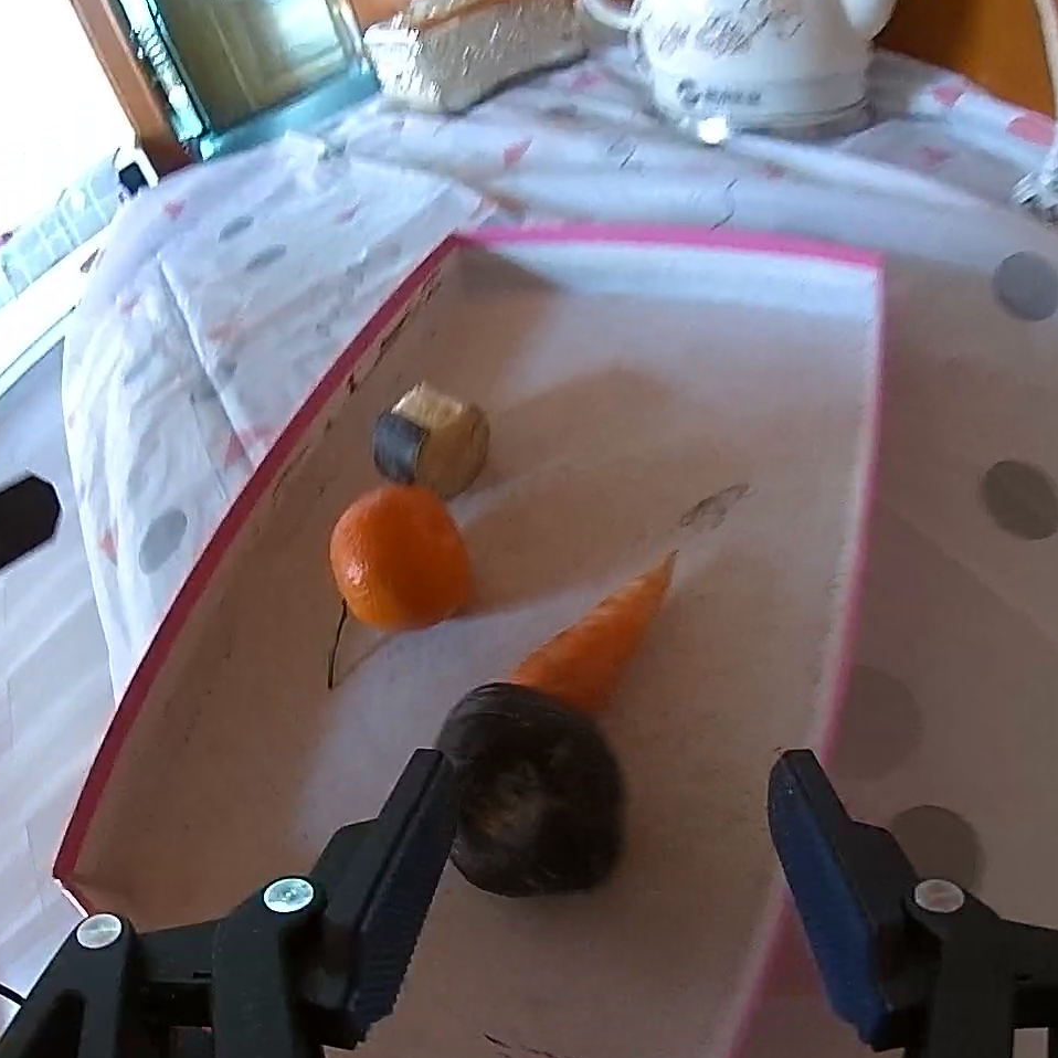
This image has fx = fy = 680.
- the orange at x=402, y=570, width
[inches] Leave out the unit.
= 1.4
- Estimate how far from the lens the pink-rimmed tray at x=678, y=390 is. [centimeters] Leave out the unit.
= 23.4
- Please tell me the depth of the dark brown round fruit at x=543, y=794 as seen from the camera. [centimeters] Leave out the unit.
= 14.0
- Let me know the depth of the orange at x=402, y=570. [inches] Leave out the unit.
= 6.8
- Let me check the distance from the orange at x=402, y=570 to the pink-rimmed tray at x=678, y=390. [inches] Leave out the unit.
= 4.7
